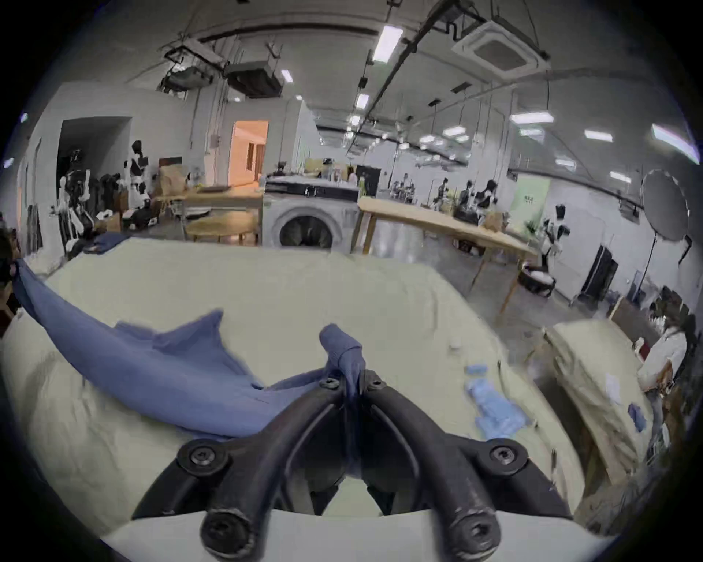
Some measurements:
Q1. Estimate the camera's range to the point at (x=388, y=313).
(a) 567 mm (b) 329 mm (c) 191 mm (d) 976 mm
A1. a

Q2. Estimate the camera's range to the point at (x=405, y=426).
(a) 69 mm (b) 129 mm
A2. a

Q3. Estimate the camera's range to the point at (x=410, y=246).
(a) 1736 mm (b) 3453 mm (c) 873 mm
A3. b

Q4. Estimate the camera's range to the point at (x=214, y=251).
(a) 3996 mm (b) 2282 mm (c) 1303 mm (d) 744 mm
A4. d

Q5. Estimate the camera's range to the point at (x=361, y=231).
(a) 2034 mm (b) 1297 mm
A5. b

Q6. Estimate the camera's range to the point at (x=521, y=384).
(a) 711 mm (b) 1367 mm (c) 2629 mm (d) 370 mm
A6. d

